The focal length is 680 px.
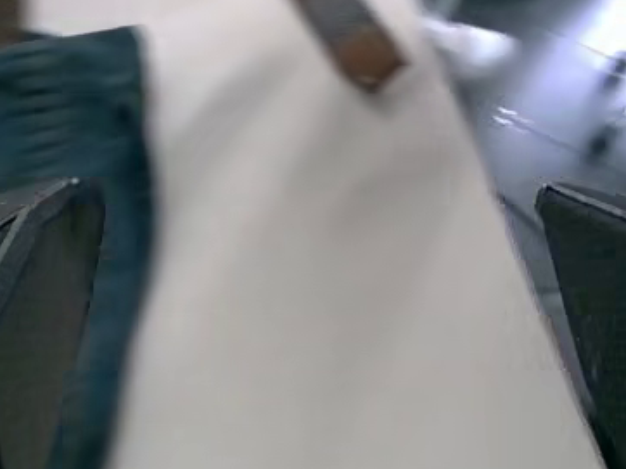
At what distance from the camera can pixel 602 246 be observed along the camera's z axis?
85mm

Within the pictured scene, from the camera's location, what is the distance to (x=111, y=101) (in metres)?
0.260

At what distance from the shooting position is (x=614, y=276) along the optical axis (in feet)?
0.272

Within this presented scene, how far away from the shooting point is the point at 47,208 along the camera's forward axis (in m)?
0.077

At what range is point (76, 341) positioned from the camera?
91 mm

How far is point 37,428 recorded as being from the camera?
0.074 metres

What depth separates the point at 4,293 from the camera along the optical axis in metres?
0.064

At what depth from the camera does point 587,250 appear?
0.295ft
